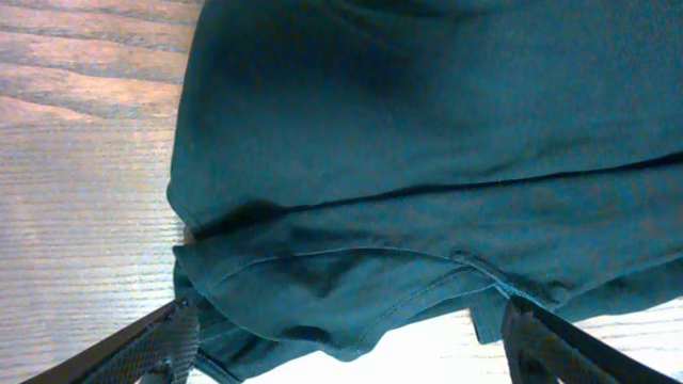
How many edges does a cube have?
A cube has 12 edges.

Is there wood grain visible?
Yes, wood grain shows on the surface at the left.

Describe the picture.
A dark teal piece of fabric lies folded and rumpled on a wood-grained surface, with the dark tips of a gripper at the bottom edge.

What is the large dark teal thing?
It is a piece of cloth, possibly a garment, lying in folds.

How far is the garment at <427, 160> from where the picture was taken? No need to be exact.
8 in.

